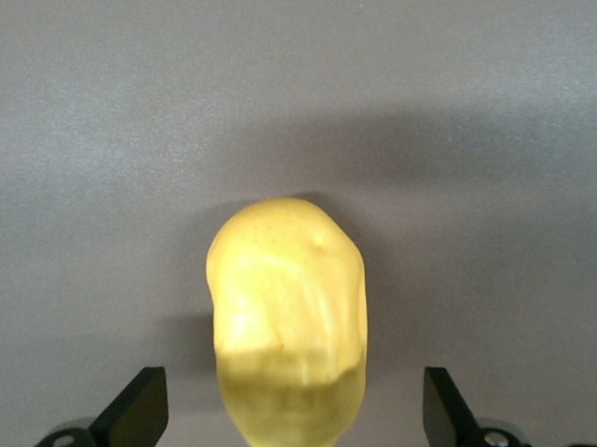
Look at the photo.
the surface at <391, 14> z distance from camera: 16.5 cm
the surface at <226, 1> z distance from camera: 16.5 cm
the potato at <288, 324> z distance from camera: 13.3 cm
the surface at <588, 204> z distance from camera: 17.4 cm
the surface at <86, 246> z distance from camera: 18.1 cm
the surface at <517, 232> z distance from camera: 17.7 cm
